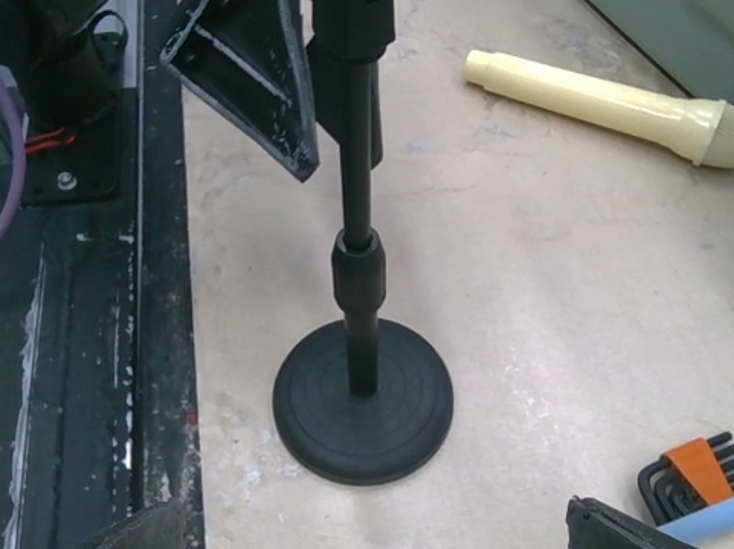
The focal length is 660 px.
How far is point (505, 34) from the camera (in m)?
0.61
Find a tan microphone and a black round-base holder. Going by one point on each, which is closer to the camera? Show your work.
Tan microphone: at (704, 128), depth ≈ 49.0 cm
Black round-base holder: at (362, 438), depth ≈ 38.1 cm
Depths: 38.1 < 49.0
Answer: black round-base holder
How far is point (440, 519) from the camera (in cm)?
37.3
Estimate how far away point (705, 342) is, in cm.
43.8
